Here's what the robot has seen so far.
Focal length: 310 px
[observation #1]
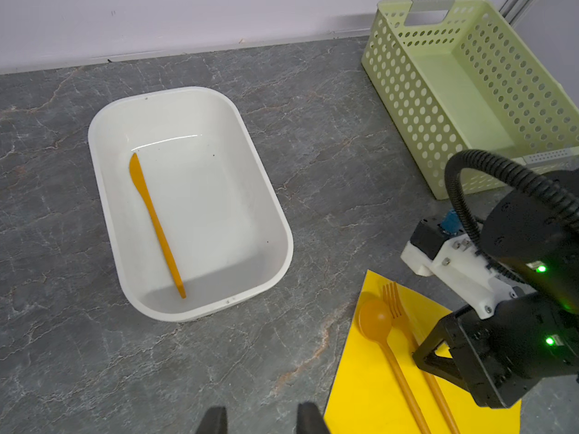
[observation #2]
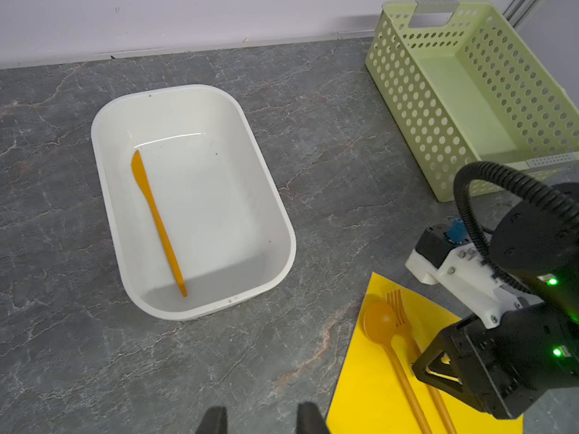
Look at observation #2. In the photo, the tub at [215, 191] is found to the left of the gripper.
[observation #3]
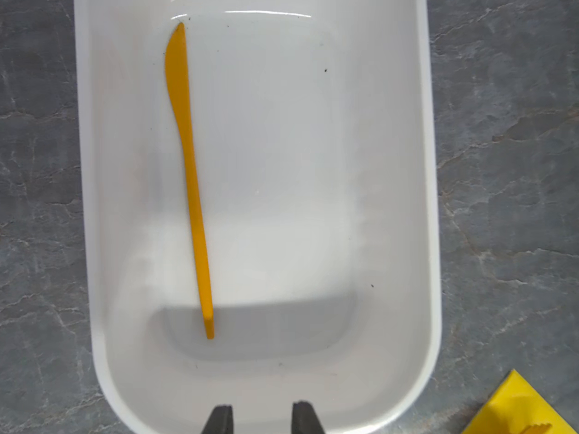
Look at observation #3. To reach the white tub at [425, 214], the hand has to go right.
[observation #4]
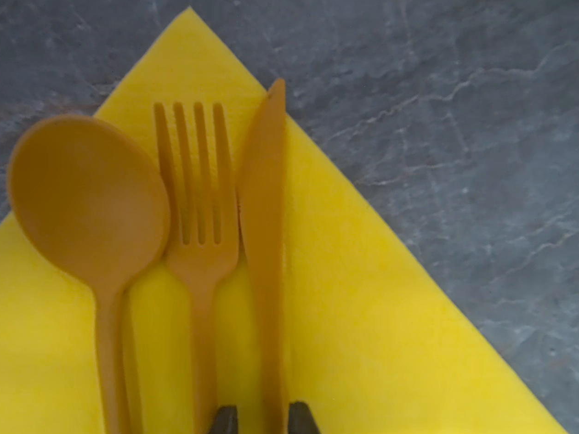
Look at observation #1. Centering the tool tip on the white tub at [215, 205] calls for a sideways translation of 4.6 cm to the left.
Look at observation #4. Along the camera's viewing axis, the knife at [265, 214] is 9.5 cm out.
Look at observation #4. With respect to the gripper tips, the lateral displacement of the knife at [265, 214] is 0.4 cm to the right.
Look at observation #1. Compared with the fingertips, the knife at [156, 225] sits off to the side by 11.1 cm to the left.
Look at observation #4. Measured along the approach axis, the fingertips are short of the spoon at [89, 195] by 1.9 cm.
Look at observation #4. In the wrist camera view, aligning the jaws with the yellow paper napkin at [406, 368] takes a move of 5.2 cm to the right and 0.6 cm up.
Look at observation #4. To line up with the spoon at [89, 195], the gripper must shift left.
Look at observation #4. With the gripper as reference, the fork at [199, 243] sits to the left.
